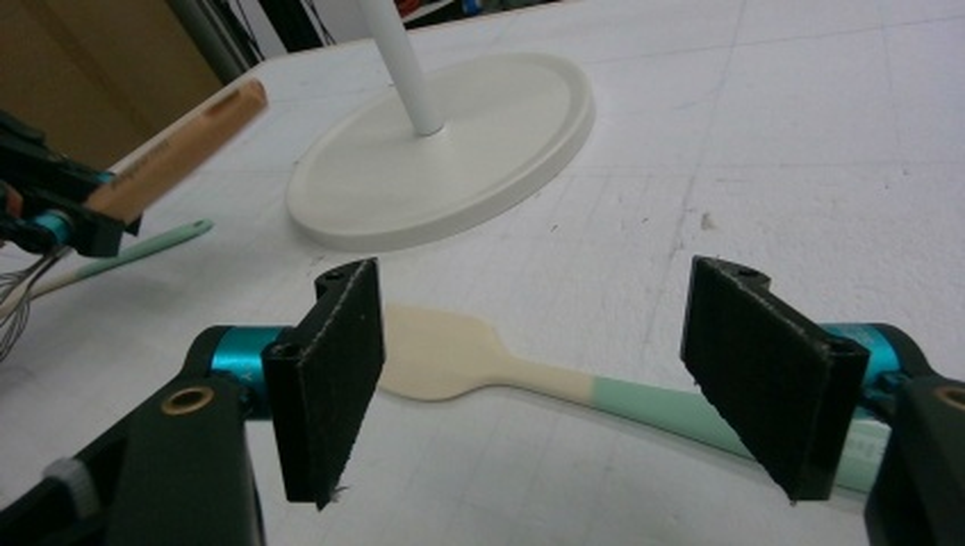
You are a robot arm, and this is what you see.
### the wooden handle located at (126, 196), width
Roughly 18mm

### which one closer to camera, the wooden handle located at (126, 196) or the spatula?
The spatula

